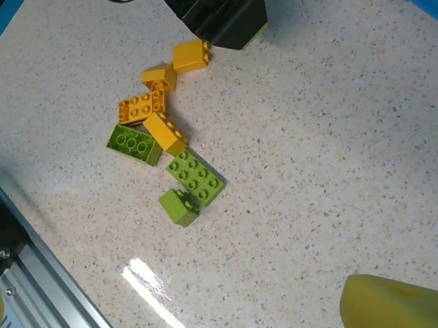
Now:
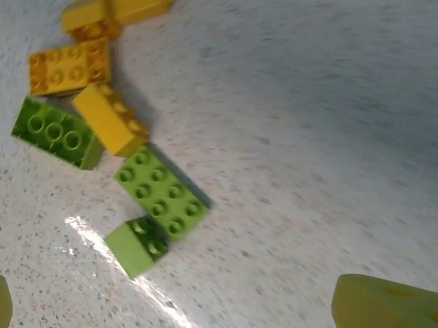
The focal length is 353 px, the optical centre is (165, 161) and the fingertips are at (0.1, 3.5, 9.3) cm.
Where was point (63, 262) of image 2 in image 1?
[132, 228]
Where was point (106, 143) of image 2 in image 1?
[161, 144]
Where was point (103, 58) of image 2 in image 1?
[161, 100]
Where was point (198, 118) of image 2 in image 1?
[218, 131]
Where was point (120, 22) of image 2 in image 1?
[172, 80]
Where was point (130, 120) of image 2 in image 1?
[175, 130]
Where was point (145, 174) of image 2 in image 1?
[184, 165]
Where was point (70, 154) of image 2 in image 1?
[140, 154]
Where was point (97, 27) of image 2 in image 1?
[160, 83]
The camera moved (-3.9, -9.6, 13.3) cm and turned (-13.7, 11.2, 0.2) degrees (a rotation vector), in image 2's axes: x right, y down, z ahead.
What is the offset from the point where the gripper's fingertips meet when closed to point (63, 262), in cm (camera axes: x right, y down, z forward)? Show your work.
Match in image 1: (132, 228)
Lens distortion: small
Corrected for the turn = (132, 228) rotated by (13.7, -11.2, -0.2) degrees = (61, 144)
Parallax in y = 144 - 262 = -118 px
Pixels from centre = 144 - 161 = -17 px
Depth = (focal length * move down - pixels from centre * move ahead) / parallax = (353 * (-9.6) - (-17) * 13.3) / (-118) = (-3388.8 - (-226.1)) / (-118) = -3162.7 / (-118) = 26.8 cm
Right of the camera = (x - centre x) * depth / focal length = (63 - 165) * 26.8 / 353 = -7.7 cm
Down from the camera = (y - centre y) * depth / focal length = (262 - 161) * 26.8 / 353 = 7.7 cm
From the fingertips = (right, down, depth) - fingertips = (-7.7, 7.7, 26.8) - (0.1, 3.5, 9.3) = (-7.8, 4.2, 17.5) cm
Would the fingertips close on that exact spot? no
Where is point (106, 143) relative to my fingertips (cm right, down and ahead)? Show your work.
Match in image 1: (161, 144)
Lens distortion: small
Corrected for the turn = (161, 144) rotated by (13.7, -11.2, -0.2) degrees = (89, 55)
Parallax in y = 55 - 143 = -88 px
Pixels from centre = 55 - 161 = -106 px
Depth = (focal length * move down - pixels from centre * move ahead) / parallax = (353 * (-9.6) - (-106) * 13.3) / (-88) = (-3388.8 - (-1409.8)) / (-88) = -1979 / (-88) = 22.5 cm
Right of the camera = (x - centre x) * depth / focal length = (106 - 165) * 22.5 / 353 = -3.8 cm
Down from the camera = (y - centre y) * depth / focal length = (143 - 161) * 22.5 / 353 = -1.1 cm
From the fingertips = (right, down, depth) - fingertips = (-3.8, -1.1, 22.5) - (0.1, 3.5, 9.3) = (-3.9, -4.6, 13.2) cm
Would the fingertips close on that exact spot? no
